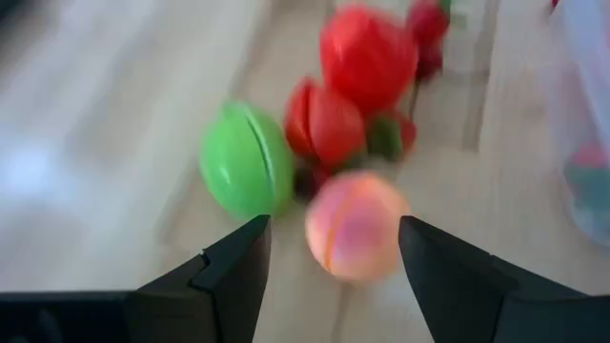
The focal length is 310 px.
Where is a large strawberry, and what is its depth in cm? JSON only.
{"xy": [325, 123], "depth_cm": 16.9}
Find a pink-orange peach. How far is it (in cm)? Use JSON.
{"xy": [358, 208], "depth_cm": 14.3}
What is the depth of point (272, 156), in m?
0.16
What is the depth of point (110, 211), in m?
0.20
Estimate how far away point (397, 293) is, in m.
0.17
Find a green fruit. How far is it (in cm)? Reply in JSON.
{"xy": [246, 168], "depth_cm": 15.7}
